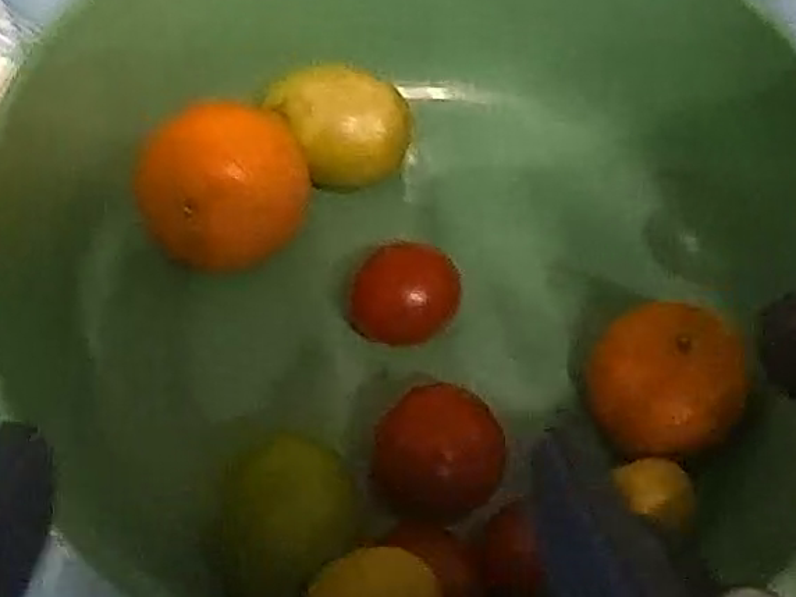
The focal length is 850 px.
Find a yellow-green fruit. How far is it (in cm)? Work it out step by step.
Pixel: (343, 127)
Edge pixels: (312, 67), (384, 179)
Size in the image = sqrt((384 - 312)^2 + (179 - 67)^2) = 133 px
Real size: about 3.8 cm
Depth = focal length * real size / size in the image = 850 * 3.8 / 133 = 24.3 cm
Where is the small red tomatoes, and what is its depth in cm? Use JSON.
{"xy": [440, 447], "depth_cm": 18.8}
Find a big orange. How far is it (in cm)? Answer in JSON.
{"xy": [224, 185], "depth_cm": 21.4}
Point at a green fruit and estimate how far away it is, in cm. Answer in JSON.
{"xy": [294, 510], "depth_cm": 17.6}
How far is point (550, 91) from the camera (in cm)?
25.2
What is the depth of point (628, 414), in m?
0.190
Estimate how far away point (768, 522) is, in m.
0.148
